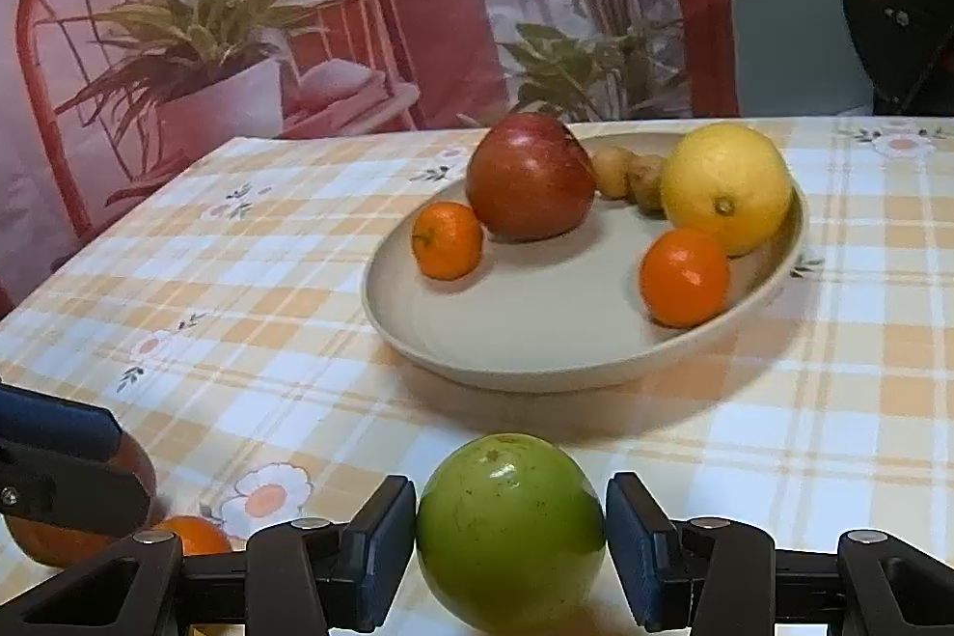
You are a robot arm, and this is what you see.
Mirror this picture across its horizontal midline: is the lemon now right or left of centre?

right

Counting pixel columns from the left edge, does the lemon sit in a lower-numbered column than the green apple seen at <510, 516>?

no

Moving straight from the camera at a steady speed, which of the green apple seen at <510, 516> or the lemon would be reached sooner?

the green apple

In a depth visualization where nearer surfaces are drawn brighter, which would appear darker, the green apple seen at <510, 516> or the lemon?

the lemon

